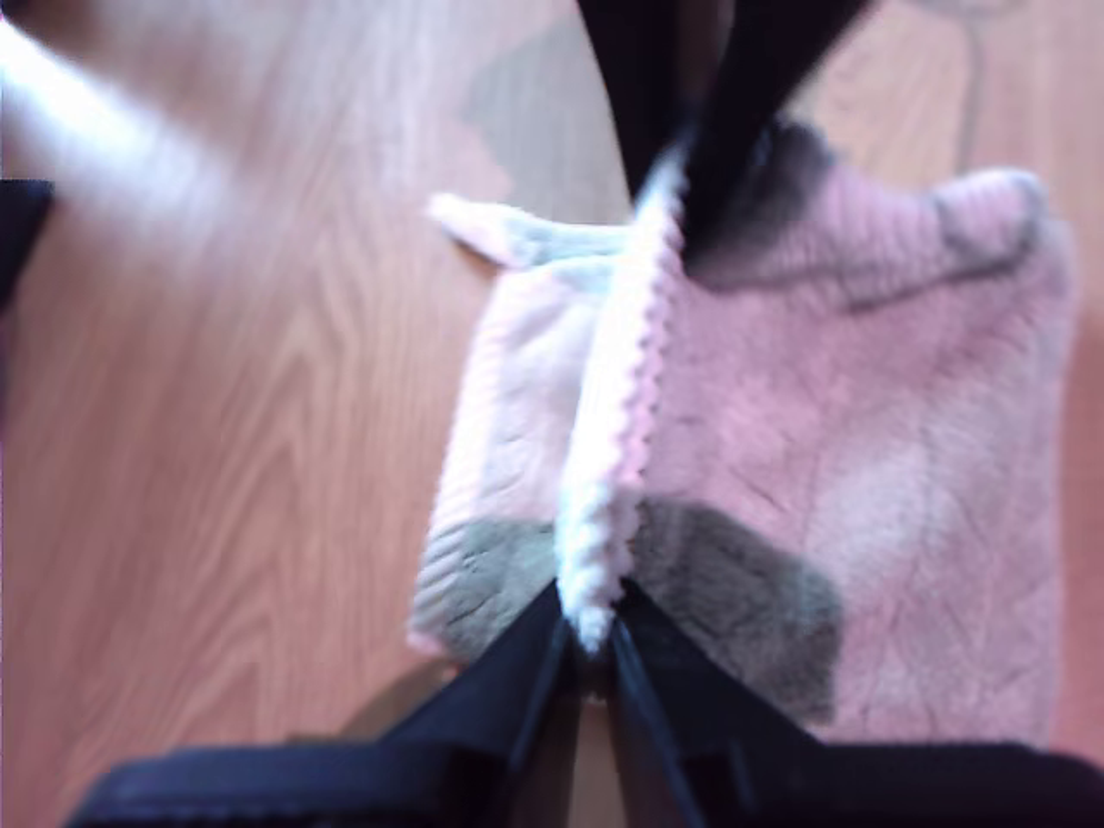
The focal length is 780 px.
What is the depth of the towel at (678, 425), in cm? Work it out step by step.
Physical size ≈ 15.7 cm
Edges: (456, 416), (1057, 442)
Size in pixels = √((1057 - 456)² + (442 - 416)²) = 602 px
Depth = focal length × physical size / size in pixels = 780 × 15.7 / 602 = 20.3 cm
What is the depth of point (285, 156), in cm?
31.7
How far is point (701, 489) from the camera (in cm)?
18.8
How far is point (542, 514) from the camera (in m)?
0.21
